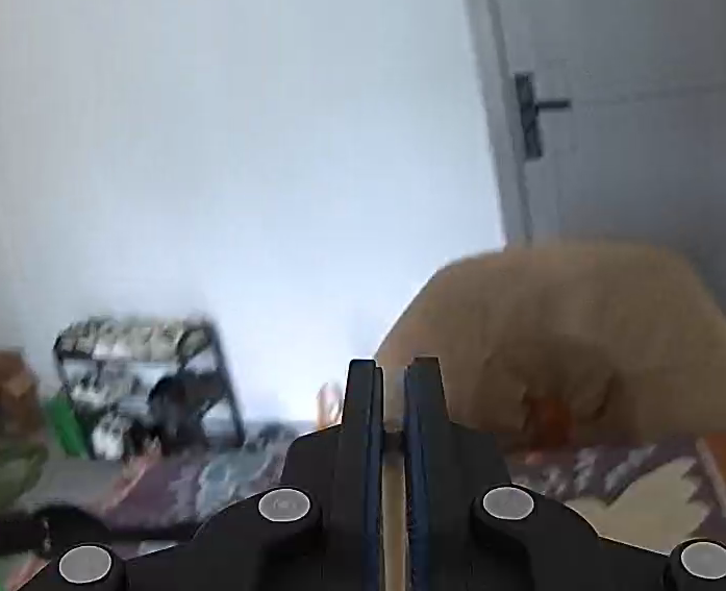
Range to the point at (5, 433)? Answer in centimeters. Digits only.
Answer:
255.1
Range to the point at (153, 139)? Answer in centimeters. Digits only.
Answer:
205.1
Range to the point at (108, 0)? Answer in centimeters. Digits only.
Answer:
193.0
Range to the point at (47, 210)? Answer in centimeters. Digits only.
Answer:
230.3
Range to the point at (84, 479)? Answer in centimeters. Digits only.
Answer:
216.7
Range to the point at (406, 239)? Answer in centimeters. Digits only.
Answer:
190.7
